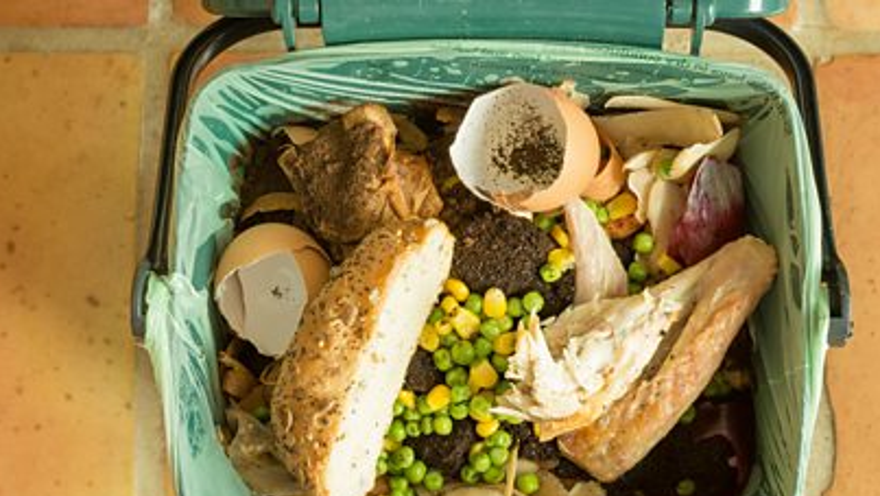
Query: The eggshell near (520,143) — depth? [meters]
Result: 0.723 meters
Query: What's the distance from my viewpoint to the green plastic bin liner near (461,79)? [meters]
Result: 0.725 meters
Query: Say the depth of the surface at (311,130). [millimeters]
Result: 752 millimeters
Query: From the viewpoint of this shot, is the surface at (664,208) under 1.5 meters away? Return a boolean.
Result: true
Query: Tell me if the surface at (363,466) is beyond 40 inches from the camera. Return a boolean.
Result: false
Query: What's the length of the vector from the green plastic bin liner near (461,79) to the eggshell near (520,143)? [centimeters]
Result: 2.9 centimeters
